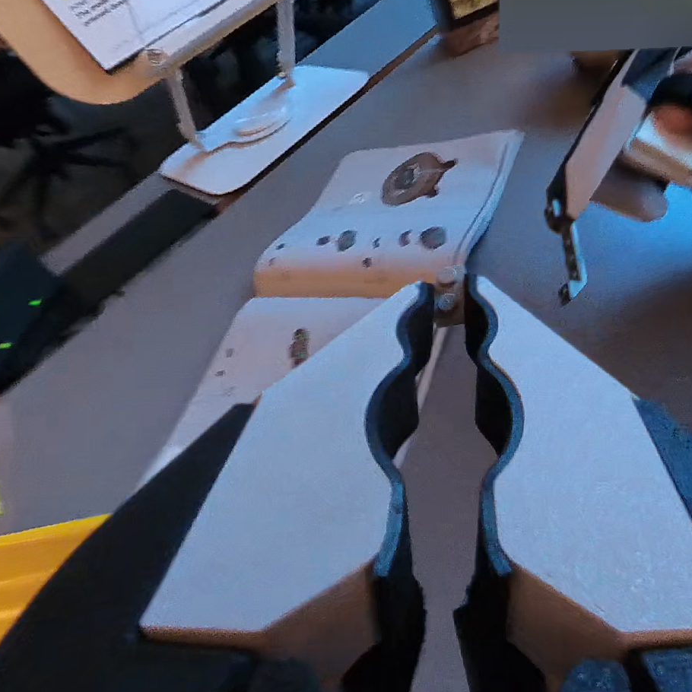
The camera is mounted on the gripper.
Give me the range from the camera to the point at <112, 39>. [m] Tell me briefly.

Its depth is about 0.536 metres.

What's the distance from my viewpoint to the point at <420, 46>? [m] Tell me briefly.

About 0.707 metres from the camera.

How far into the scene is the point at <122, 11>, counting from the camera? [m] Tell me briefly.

Its depth is about 0.537 metres.

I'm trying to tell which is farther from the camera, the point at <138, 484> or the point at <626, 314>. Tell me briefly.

Farther: the point at <138, 484>

